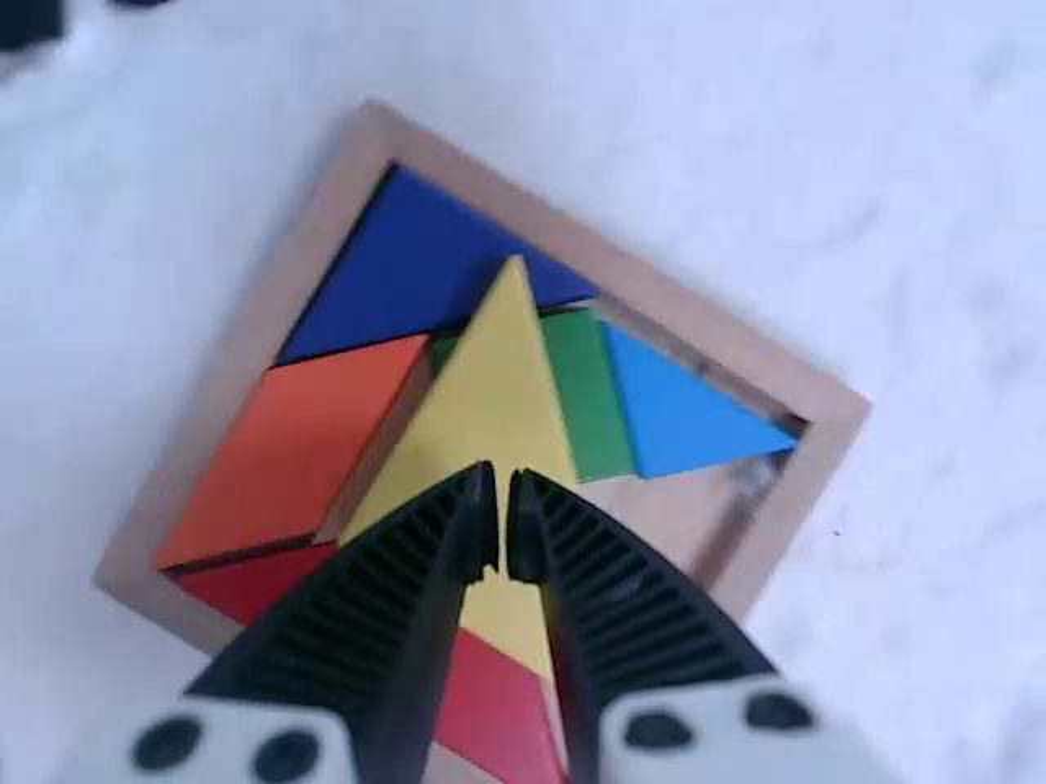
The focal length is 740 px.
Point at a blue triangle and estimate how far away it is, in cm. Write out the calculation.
Position in the image: (683, 425)
Edges: (640, 474), (702, 379)
Size in pixels = sqrt((702 - 640)^2 + (474 - 379)^2) = 113 px
Actual size: about 2.5 cm
Depth = focal length * actual size / size in pixels = 740 * 2.5 / 113 = 16.4 cm
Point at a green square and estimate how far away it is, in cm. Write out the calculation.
Position in the image: (572, 334)
Edges: (567, 310), (607, 475)
Size in pixels = sqrt((607 - 567)^2 + (475 - 310)^2) = 170 px
Actual size: about 3.8 cm
Depth = focal length * actual size / size in pixels = 740 * 3.8 / 170 = 16.5 cm
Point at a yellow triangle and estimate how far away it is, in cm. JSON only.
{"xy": [492, 404], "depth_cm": 16.4}
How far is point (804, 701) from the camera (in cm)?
7.9
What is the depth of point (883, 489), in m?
0.178
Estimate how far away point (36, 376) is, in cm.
17.2
